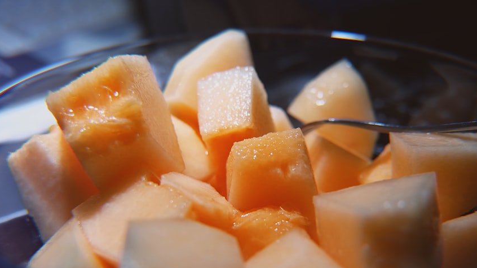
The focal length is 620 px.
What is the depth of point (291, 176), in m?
0.160
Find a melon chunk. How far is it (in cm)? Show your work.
Position in the image: (117, 121)
Endpoints: (83, 75), (157, 174)
Span in the image = √((157 - 83)² + (174 - 75)²) = 124 px
Actual span ≈ 3.1 cm
Distance = focal length × actual span / span in the image = 620 × 3.1 / 124 = 15.5 cm
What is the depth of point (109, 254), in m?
0.140
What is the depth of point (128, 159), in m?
0.159
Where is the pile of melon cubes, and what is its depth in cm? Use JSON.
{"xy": [249, 191], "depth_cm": 16.1}
